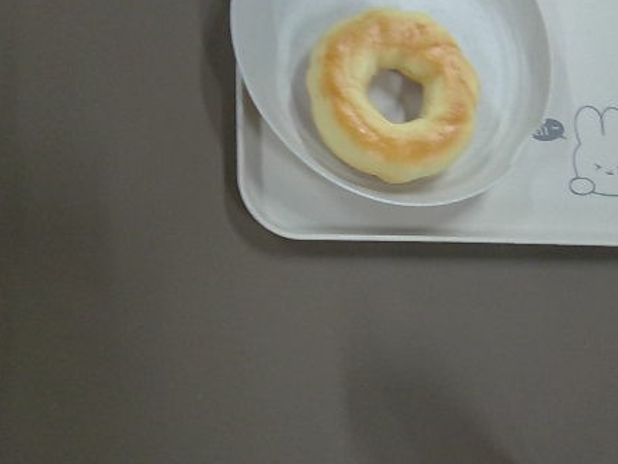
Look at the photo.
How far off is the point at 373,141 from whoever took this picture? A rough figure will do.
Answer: approx. 36 cm
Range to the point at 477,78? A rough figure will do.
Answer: approx. 39 cm
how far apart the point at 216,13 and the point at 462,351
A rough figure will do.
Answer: approx. 24 cm
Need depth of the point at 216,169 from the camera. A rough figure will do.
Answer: approx. 37 cm
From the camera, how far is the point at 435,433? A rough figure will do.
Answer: approx. 37 cm
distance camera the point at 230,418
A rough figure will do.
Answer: approx. 35 cm
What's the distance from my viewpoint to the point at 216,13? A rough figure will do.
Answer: approx. 38 cm
